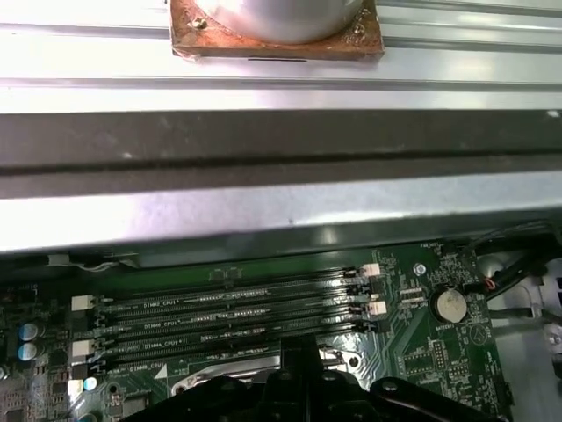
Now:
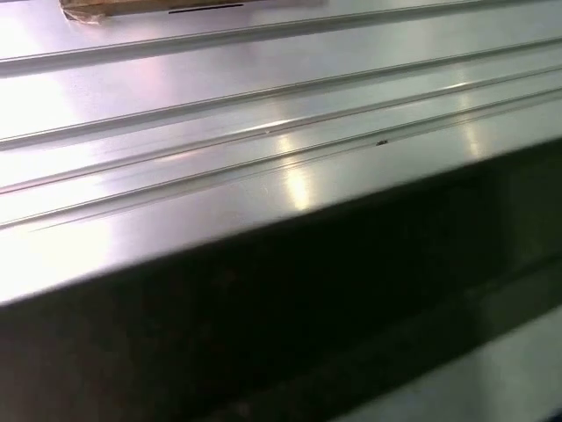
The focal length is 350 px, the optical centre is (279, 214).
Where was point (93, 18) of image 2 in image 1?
[191, 56]
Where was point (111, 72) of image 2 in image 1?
[197, 97]
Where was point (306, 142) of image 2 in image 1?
hidden
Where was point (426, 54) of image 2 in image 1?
hidden
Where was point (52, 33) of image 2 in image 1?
[160, 63]
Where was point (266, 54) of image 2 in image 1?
[320, 100]
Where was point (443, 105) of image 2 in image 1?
hidden
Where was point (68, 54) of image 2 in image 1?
[167, 79]
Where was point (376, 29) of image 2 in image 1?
[416, 93]
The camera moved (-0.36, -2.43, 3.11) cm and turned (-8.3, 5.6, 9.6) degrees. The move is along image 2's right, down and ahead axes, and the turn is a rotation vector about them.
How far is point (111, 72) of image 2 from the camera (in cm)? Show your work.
Same point in image 1: (197, 97)
Lens distortion: small
Corrected for the turn = (197, 97) rotated by (8.3, -5.6, -9.6) degrees = (129, 53)
Disparity in y = 53 - 72 = -19 px
Pixels from centre = 53 - 214 = -161 px
Depth = (focal length * move down - pixels from centre * move ahead) / disparity = (350 * (-2.43) - (-161) * 3.11) / (-19) = (-850.5 - (-500.71)) / (-19) = -349.79 / (-19) = 18.4 cm
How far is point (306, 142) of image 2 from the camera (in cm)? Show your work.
Same point in image 1: hidden, so can't triangulate
Depth ~ 21.3 cm
